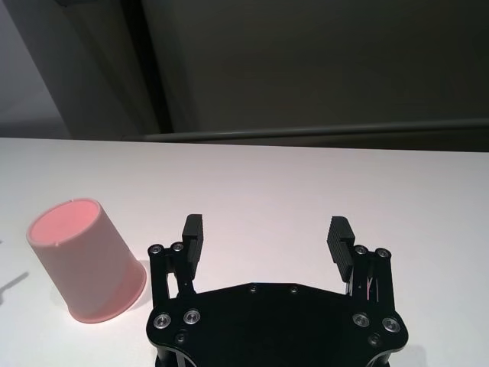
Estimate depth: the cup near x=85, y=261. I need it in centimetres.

20.9 centimetres.

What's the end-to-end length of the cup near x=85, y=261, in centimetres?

9.9 centimetres.

